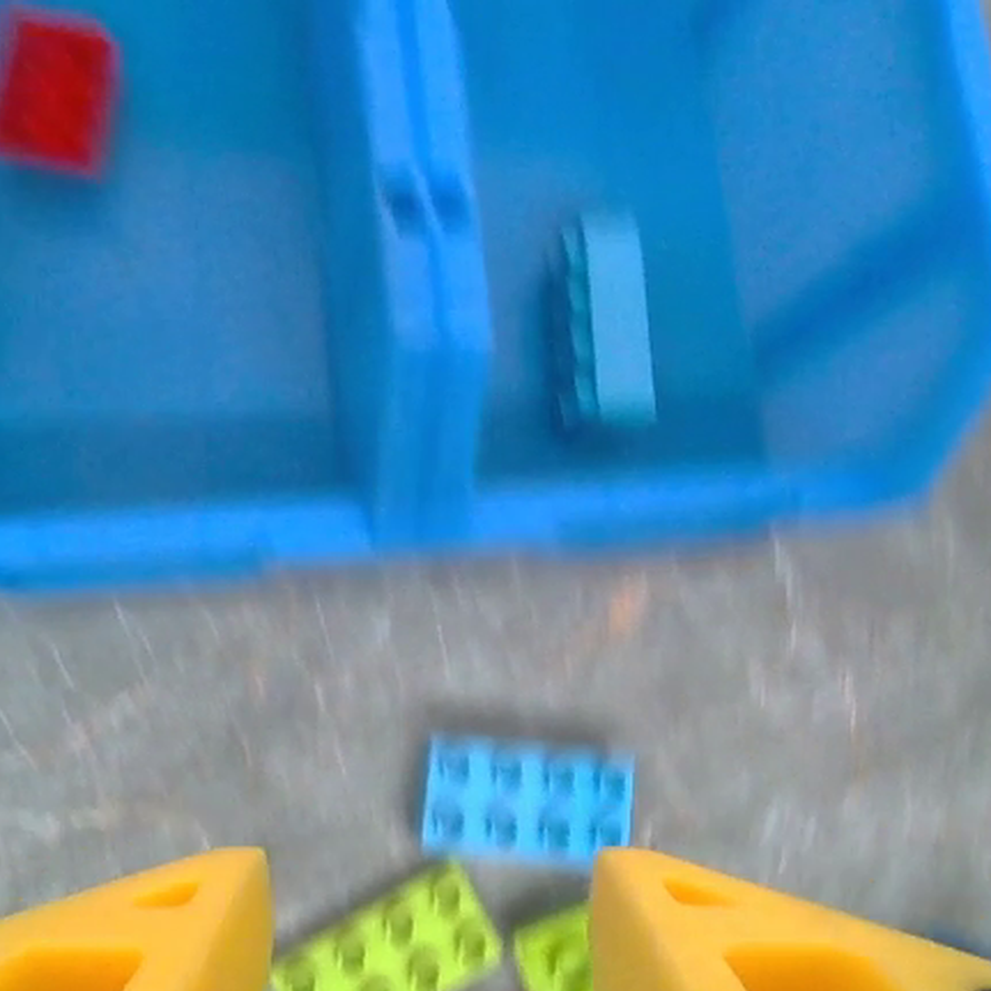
**Question:** After a horizontal mirror of the image, is the light blue brick at column 605, row 323 found to the left or right of the lime brick at column 385, row 953? Answer in JSON.
**Answer:** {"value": "left"}

**Question:** If columns are counted from the image's right edge, is the light blue brick at column 605, row 323's column number minus the lime brick at column 385, row 953's negative or positive? Answer in JSON.
**Answer:** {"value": "negative"}

**Question:** Measuring sideways from the red brick at column 44, row 88, which edge of the frame, right or left, could a ruler reach in the shortest distance? Answer in JSON.
**Answer:** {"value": "left"}

**Question:** When adding a border on one side to centre the red brick at column 44, row 88, which side is left without a border, right or left? Answer in JSON.
**Answer:** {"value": "right"}

